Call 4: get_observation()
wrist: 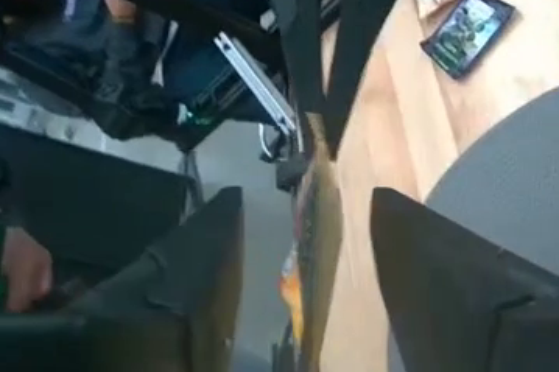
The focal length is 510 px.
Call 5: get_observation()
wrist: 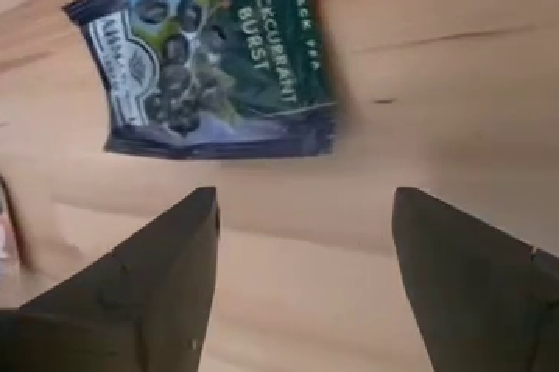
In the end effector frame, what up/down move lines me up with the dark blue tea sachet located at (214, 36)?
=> That's 1.2 in up, gripper frame.
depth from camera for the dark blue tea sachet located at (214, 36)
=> 5.3 in, roughly.
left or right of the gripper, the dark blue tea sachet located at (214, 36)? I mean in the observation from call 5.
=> left
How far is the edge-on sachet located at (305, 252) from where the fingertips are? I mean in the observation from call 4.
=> The fingertips are 0.9 in from the edge-on sachet located at (305, 252).
